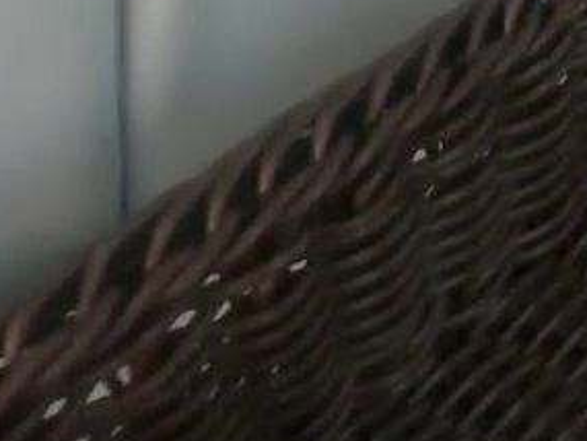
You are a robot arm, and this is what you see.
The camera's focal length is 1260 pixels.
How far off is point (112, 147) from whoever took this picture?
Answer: Roughly 27.9 centimeters from the viewpoint.
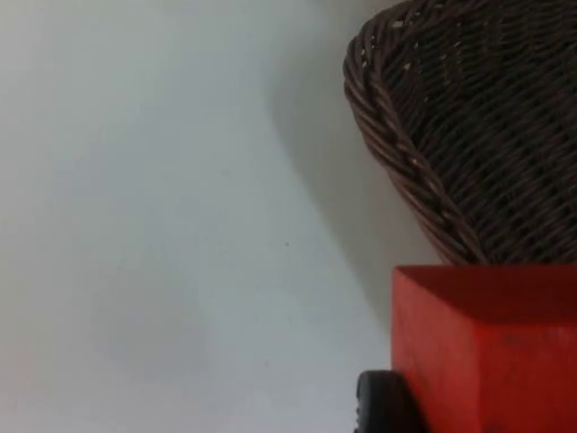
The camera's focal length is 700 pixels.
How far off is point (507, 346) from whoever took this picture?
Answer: Roughly 8.2 centimeters from the viewpoint.
